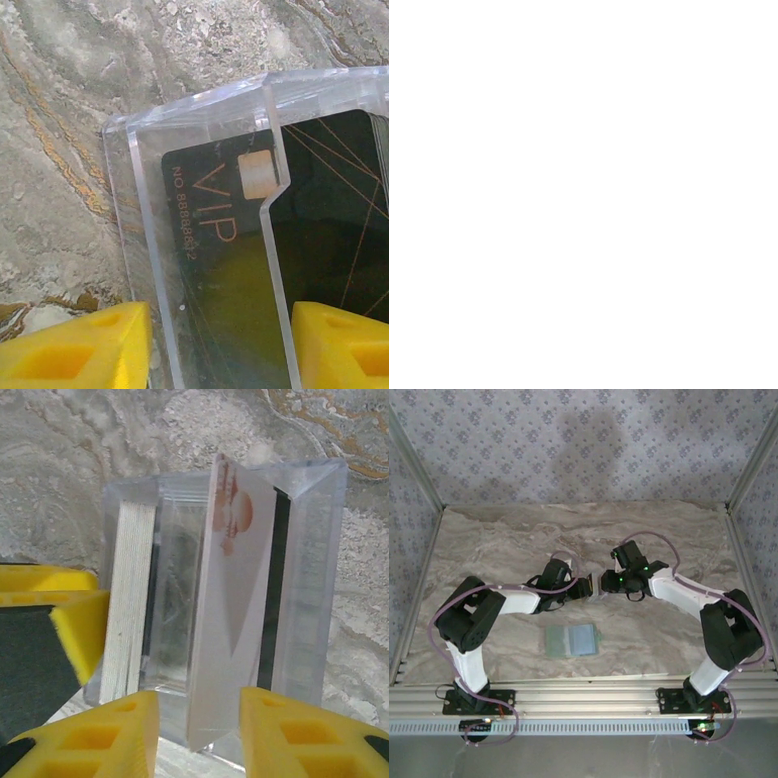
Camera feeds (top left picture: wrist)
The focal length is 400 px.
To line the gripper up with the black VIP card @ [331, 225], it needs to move 2.4 centimetres right.
